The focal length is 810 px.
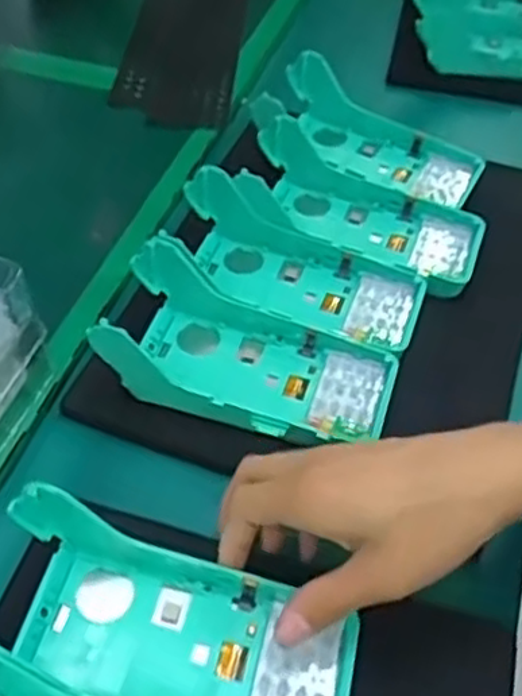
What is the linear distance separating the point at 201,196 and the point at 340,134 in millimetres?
166

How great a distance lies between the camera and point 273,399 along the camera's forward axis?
474 mm

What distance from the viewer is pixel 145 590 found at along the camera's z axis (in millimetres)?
401

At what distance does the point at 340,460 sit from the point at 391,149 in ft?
1.149

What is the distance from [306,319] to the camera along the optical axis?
507 millimetres

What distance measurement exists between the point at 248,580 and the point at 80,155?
383mm

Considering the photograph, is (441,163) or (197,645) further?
(441,163)

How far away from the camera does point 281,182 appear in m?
0.607

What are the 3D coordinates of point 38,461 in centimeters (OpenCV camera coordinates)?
(-13.8, 7.1, 49.5)

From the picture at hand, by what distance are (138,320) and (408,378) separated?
17.5 centimetres

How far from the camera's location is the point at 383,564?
345mm

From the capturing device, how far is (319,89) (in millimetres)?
645

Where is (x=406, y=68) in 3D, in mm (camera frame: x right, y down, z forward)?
(131, -251, 730)

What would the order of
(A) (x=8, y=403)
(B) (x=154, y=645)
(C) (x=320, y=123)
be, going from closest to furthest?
1. (B) (x=154, y=645)
2. (A) (x=8, y=403)
3. (C) (x=320, y=123)

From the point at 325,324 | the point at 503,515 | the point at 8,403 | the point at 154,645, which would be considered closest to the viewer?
the point at 503,515

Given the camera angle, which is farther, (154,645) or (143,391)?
(143,391)

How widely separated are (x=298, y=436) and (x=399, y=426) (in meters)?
0.079

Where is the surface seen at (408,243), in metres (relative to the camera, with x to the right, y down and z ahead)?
(0.104, -0.074, 0.576)

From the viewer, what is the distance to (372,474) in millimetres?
360

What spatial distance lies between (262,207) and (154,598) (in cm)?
26.7

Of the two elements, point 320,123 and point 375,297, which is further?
point 320,123

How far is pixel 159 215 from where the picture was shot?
586 mm

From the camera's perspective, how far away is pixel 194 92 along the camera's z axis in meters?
0.683
